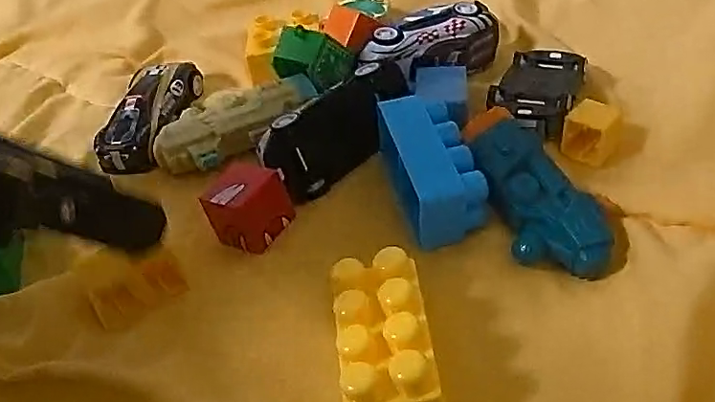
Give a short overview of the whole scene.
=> Toy cars and colorful plastic building blocks are scattered together in a loose pile. A yellow studded block lies closest to the camera, while a dark, blurry object enters from the left side.
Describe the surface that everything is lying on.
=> Everything is lying on a wrinkled, yellowish-orange cloth.
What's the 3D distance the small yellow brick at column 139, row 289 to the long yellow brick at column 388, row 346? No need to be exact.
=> 9 centimeters
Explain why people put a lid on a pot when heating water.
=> A lid traps heat and steam, so the water boils sooner and less energy is wasted.
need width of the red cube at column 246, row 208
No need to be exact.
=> 3 centimeters
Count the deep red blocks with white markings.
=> Just one.
